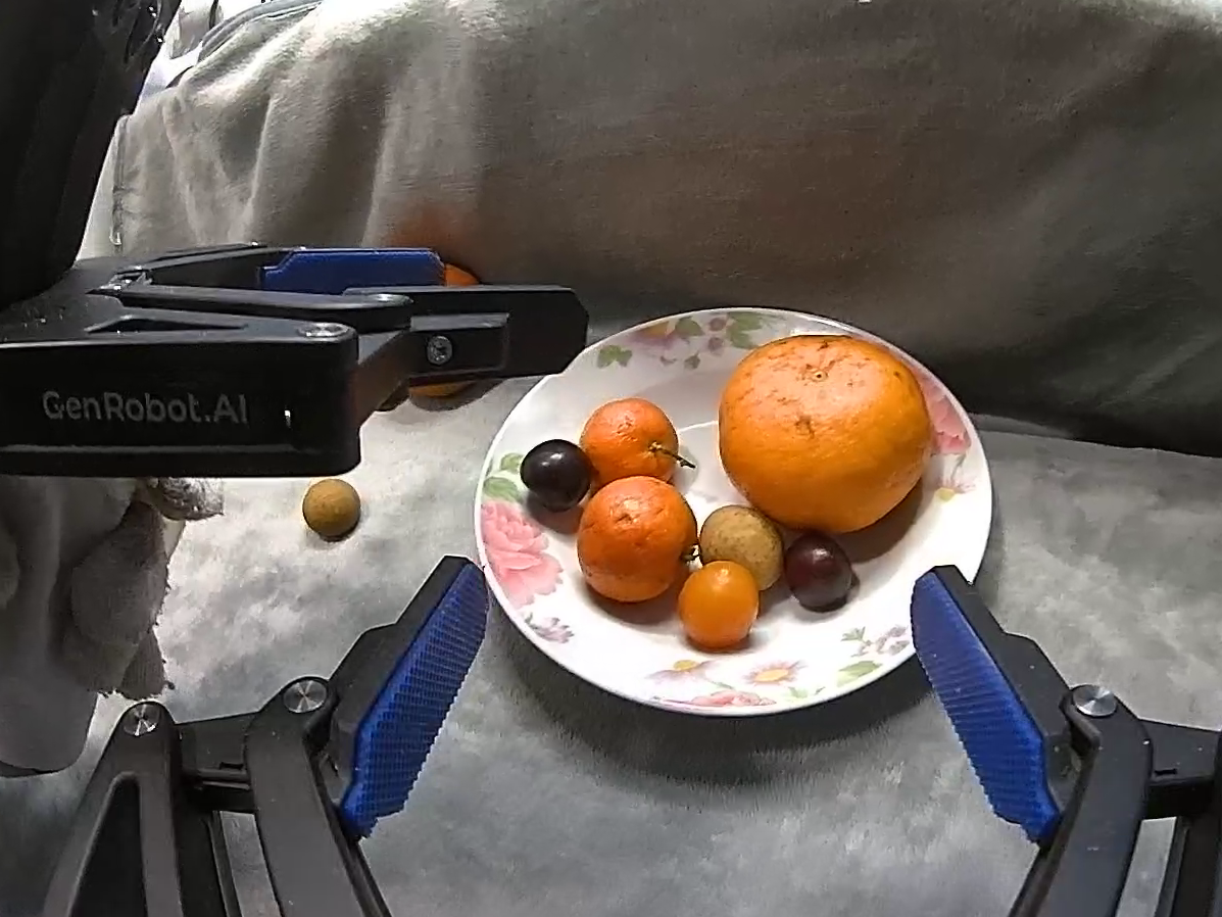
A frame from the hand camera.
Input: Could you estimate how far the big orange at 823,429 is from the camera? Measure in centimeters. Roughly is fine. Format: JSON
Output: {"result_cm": 18}
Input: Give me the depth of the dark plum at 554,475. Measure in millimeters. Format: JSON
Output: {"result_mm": 210}
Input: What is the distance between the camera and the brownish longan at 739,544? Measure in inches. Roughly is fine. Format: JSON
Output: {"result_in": 8}
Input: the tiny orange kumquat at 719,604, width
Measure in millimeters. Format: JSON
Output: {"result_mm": 24}
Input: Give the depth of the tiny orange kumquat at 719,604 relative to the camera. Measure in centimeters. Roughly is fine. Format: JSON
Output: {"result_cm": 17}
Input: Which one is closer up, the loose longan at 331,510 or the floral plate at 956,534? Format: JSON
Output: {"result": "floral plate"}
